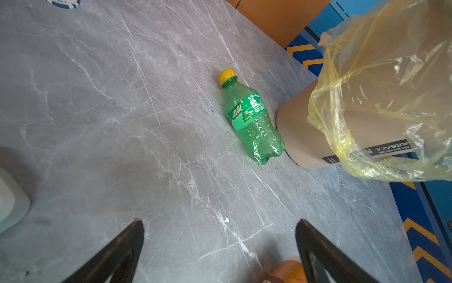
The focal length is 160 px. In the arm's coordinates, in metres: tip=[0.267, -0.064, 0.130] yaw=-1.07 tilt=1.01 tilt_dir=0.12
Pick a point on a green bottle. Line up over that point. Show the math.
Green bottle: at (245, 110)
Going straight down, the gripper lands at: (167, 225)
Offset right in the image ≈ 0.086 m
Offset up in the image ≈ 0.148 m
Image right, in the arm's axes = (cos(yaw), sin(yaw)) = (cos(-1.07), sin(-1.07)) = (0.480, -0.877)
Image up, in the arm's axes = (-sin(yaw), cos(yaw)) = (0.877, 0.480)
Move = offset right · image right + offset up · image up = 0.086 · (0.480, -0.877) + 0.148 · (0.877, 0.480) = (0.171, -0.004) m
Goal = tip + move = (0.267, -0.064) + (0.171, -0.004) = (0.438, -0.068) m
Length of the move = √(0.171² + (-0.004)²) = 0.171 m
Lined up before moving (within 0.02 m)? 0.171 ≥ 0.02, so no
